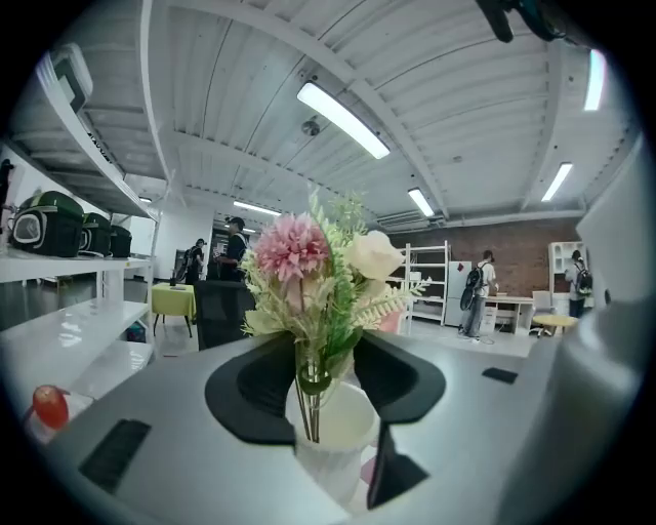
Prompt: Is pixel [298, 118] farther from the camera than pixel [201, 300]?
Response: yep

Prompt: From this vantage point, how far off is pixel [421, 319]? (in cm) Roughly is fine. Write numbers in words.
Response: three hundred fifty-one centimetres

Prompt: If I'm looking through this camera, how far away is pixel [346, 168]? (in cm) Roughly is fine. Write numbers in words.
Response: two hundred forty-eight centimetres

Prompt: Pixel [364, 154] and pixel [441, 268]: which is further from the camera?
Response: pixel [441, 268]

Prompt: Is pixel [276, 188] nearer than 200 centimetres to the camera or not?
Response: nope

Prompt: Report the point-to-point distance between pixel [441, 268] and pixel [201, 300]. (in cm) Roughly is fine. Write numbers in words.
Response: four hundred fifty-seven centimetres

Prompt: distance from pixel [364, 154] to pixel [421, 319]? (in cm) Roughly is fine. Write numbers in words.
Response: four hundred two centimetres

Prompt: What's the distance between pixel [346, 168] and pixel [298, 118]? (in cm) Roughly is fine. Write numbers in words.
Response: one hundred twenty-one centimetres

